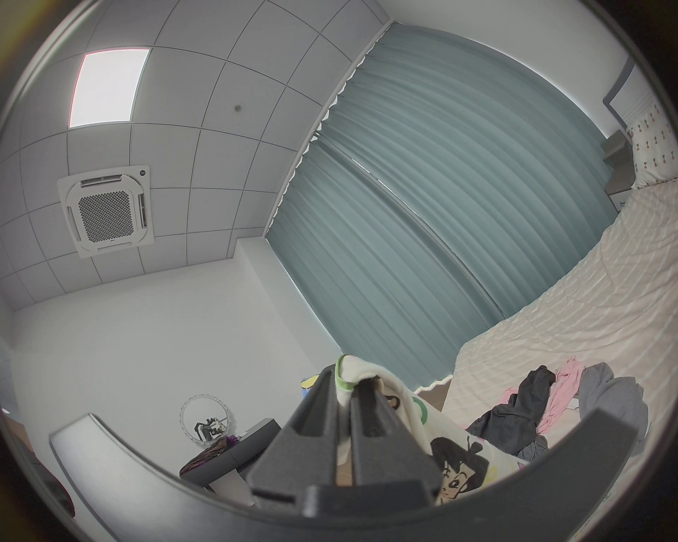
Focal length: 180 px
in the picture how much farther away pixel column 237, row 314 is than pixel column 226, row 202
My estimate is 0.9 feet.
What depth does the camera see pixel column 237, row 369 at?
Depth: 5.6 feet.
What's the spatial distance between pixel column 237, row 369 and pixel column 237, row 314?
They're about 2.3 feet apart.
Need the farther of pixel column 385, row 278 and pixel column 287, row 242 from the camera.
I'd go with pixel column 287, row 242.
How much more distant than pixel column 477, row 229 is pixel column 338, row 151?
Close to 1.8 feet.
